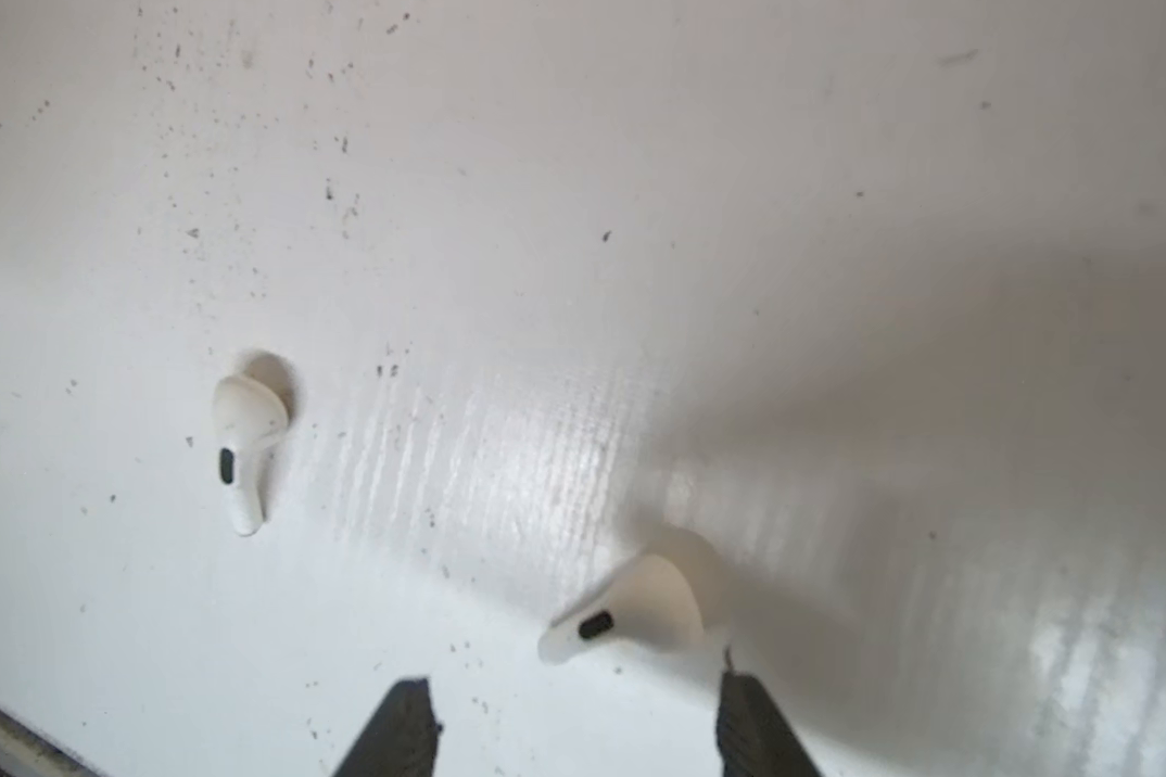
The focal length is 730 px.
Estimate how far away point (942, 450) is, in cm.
11.1
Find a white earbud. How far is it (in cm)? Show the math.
Position in the image: (248, 406)
Edge pixels: (251, 378), (251, 534)
Span in pixels = 534 - 378 = 156 px
Physical span: about 3.2 cm
Distance = focal length * physical span / span in pixels = 730 * 3.2 / 156 = 15.0 cm
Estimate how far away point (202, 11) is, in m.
0.15
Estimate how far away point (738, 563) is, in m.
0.12
